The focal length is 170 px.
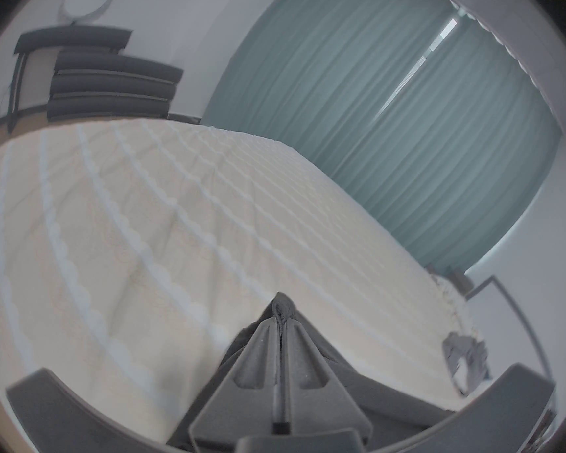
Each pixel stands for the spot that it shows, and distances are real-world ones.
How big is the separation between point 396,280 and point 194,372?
2.017ft

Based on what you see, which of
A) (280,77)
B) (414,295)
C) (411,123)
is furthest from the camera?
(280,77)

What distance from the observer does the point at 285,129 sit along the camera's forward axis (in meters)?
1.529

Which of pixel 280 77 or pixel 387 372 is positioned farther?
pixel 280 77

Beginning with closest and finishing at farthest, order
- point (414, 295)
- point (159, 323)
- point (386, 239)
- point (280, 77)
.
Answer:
point (159, 323)
point (414, 295)
point (386, 239)
point (280, 77)

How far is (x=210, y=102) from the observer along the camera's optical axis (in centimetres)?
173.0

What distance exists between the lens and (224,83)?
1586 mm

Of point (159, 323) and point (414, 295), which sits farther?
point (414, 295)

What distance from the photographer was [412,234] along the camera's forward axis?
4.427 ft

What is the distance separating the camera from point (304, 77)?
51.09 inches

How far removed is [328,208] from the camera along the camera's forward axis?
0.596 meters

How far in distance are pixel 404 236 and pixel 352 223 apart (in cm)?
113.5

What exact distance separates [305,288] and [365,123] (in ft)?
5.075

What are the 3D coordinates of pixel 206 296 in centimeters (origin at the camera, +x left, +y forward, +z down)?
(7.9, 15.9, 7.2)

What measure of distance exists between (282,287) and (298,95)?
5.753 feet

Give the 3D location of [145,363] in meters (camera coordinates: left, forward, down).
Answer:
(0.108, 0.085, 0.106)

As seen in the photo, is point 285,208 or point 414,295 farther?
point 414,295

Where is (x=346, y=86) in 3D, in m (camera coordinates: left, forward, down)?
(-0.554, 1.199, -1.228)

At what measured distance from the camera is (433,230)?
1264mm

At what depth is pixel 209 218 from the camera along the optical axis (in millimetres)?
242

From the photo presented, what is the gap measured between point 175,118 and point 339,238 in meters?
2.255

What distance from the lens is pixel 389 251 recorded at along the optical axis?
0.700 m

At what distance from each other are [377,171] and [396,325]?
1352 mm
